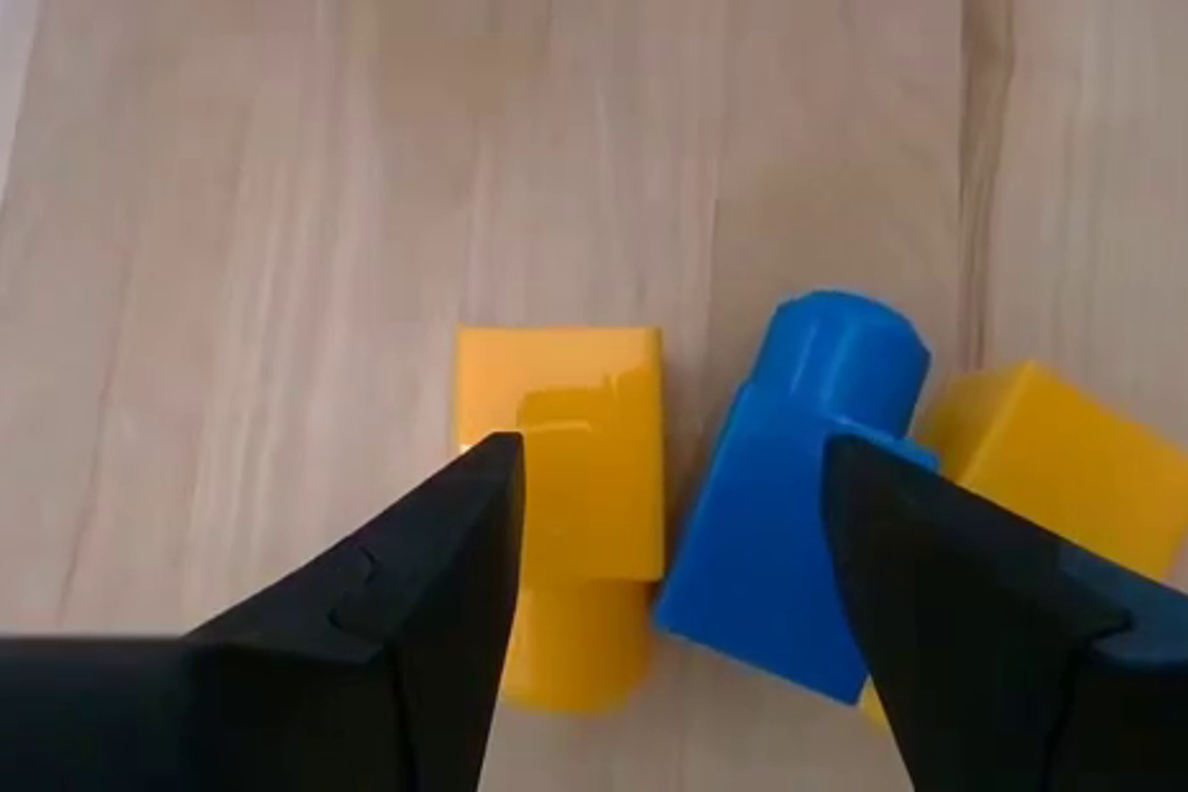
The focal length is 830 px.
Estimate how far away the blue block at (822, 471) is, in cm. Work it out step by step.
Real size: about 5.6 cm
Opposite edges: (752, 666), (883, 305)
Size in the image = sqrt((883 - 752)^2 + (666 - 305)^2) = 384 px
Distance from the camera = focal length * real size / size in the image = 830 * 5.6 / 384 = 12.1 cm
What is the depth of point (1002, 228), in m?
0.155
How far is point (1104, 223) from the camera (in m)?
0.155
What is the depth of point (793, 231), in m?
0.156
